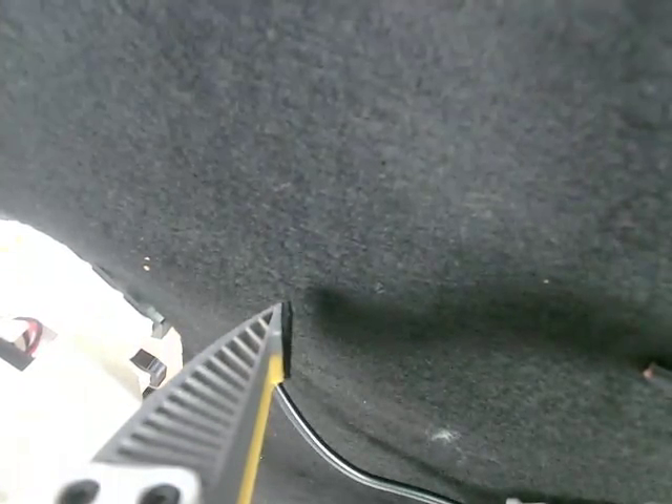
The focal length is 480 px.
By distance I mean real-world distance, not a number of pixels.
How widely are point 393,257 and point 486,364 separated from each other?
40 mm

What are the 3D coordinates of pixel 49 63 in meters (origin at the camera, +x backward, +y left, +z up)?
(-0.124, 0.071, 0.047)

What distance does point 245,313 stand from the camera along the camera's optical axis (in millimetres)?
162

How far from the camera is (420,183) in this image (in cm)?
10.0

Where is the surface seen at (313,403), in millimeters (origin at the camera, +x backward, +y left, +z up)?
(-185, 4, -61)

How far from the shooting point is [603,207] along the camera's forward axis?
0.285ft

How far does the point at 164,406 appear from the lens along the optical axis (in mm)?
91

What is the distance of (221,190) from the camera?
128 millimetres

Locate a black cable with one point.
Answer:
[337, 462]

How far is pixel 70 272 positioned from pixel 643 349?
184 mm

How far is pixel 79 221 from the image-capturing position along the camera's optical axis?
169mm

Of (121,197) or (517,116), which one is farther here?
(121,197)

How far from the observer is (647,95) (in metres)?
0.073

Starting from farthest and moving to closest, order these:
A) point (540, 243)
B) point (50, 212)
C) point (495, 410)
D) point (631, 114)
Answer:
point (50, 212)
point (495, 410)
point (540, 243)
point (631, 114)

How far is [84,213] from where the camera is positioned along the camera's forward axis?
0.540 ft

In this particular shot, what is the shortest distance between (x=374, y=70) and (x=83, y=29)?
0.235ft

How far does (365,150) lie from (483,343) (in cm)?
6.0

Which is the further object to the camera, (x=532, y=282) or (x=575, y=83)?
(x=532, y=282)
